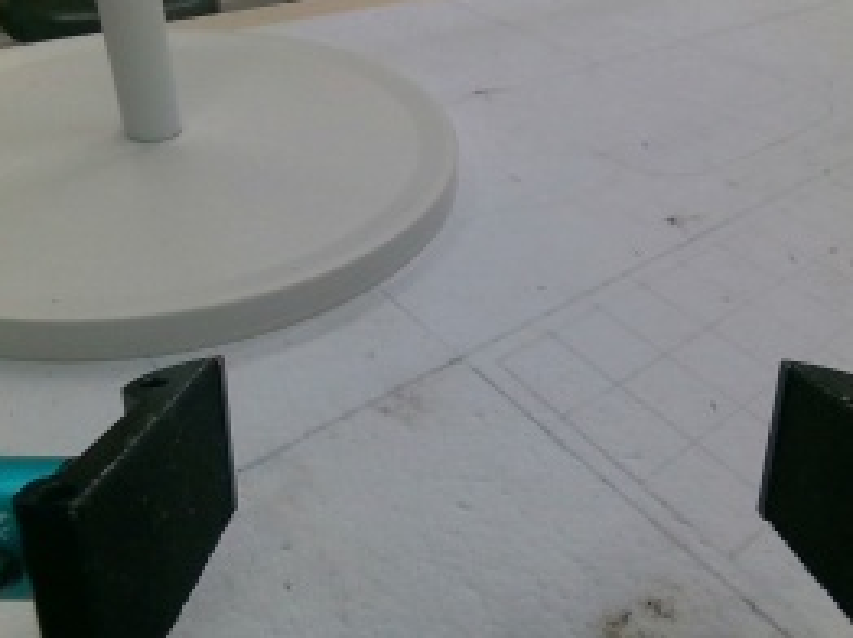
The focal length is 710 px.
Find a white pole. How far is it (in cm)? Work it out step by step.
Pixel: (148, 105)
Edge pixels: (111, 61), (166, 50)
Span in the image = sqrt((166 - 111)**2 + (61 - 50)**2) = 56 px
Real span ~ 1.7 cm
Distance = focal length * real span / span in the image = 710 * 1.7 / 56 = 21.6 cm
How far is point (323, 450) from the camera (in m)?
0.160
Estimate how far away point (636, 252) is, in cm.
22.8
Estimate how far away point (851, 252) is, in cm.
23.6
